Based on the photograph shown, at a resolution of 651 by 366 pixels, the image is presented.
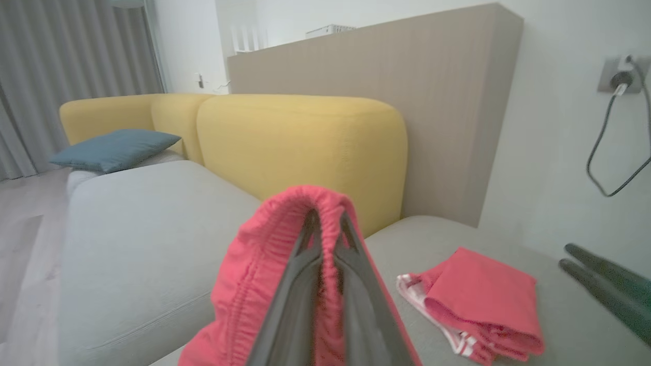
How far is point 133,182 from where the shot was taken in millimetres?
1045

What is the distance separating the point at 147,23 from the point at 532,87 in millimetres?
3600

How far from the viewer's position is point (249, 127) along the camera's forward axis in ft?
3.046

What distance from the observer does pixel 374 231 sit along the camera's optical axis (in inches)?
29.94

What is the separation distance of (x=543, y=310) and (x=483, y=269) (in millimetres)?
110

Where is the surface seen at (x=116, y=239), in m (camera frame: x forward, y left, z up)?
(0.641, 0.545, -0.146)

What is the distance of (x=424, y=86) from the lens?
73.6 cm

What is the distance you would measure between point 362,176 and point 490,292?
0.372 meters

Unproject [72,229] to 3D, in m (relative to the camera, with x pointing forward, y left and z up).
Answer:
(0.731, 0.766, -0.141)

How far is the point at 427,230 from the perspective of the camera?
25.10 inches

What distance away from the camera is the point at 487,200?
911mm

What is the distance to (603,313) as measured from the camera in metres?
0.386

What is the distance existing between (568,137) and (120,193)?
1.488 m

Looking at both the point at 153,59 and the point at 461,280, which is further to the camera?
the point at 153,59

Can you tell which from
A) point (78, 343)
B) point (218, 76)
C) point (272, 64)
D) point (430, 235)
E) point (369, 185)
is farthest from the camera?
point (218, 76)

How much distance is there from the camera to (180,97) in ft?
5.547

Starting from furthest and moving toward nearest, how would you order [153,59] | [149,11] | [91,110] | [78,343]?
[153,59] → [149,11] → [91,110] → [78,343]

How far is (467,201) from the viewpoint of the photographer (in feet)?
2.491

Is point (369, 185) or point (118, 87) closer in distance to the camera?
point (369, 185)

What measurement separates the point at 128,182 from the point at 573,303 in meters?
1.427

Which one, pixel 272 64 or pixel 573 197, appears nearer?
pixel 573 197

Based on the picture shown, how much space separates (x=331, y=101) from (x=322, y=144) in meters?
0.153

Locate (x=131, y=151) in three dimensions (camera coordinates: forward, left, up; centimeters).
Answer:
(131.3, 101.6, 16.5)
